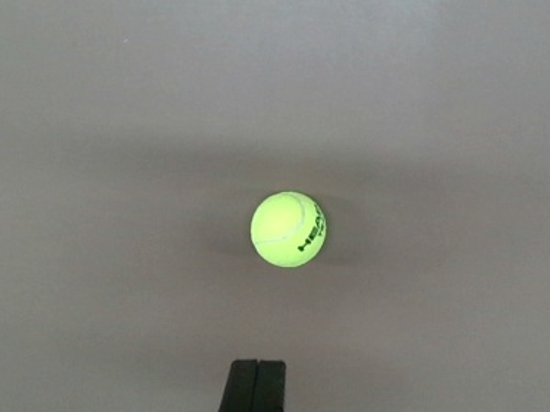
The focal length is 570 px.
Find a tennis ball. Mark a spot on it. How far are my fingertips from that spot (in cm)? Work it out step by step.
Where the fingertips would meet: at (256, 392), depth ≈ 16.4 cm
Tennis ball: at (289, 222), depth ≈ 46.4 cm
Forward = object depth - fingertip depth = 46.4 - 16.4 = 30.0 cm
Right of the fingertips ≈ 0.8 cm
Down from the fingertips ≈ -2.6 cm
Total distance = √(forward² + right² + down²) = √(30.0² + 0.8² + (-2.6)²) = 30.1 cm
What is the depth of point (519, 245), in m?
0.529
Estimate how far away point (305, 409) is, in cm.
57.3
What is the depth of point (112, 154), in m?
0.521
